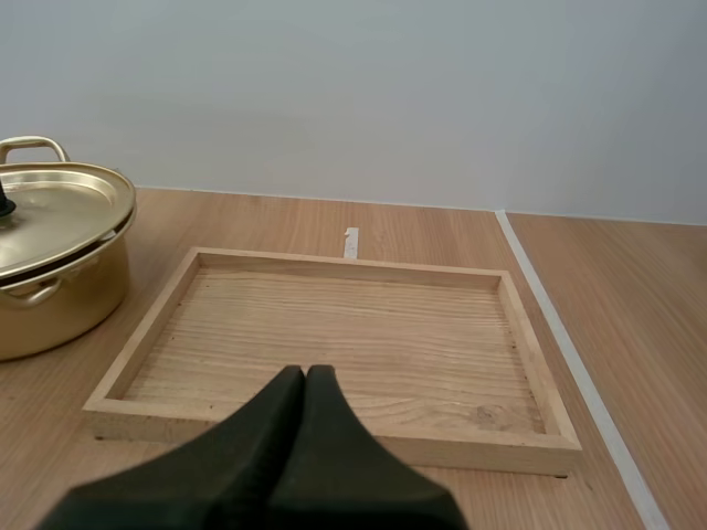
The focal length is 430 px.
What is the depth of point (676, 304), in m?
0.363
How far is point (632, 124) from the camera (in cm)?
42.1
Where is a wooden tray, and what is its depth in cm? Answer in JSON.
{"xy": [330, 342], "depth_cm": 29.2}
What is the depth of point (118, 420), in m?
0.225
